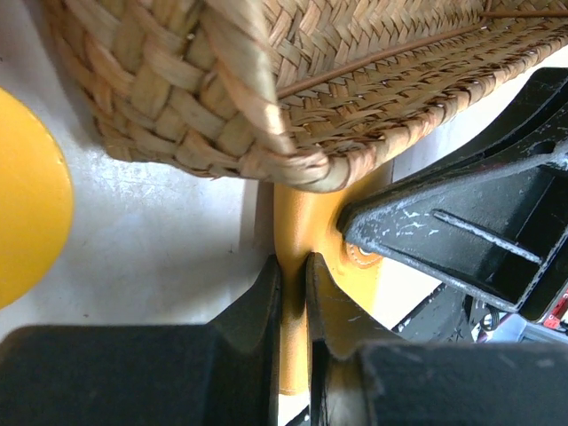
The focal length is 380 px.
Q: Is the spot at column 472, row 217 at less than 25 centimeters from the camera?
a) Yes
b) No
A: a
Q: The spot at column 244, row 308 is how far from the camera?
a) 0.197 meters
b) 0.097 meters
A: b
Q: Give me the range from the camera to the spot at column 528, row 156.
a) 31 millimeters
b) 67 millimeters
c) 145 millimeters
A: c
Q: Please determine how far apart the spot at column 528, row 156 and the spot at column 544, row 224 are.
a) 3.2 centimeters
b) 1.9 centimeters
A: a
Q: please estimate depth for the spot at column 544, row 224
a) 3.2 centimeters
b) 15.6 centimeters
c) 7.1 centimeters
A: b
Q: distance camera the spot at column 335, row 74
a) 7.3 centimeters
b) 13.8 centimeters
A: b
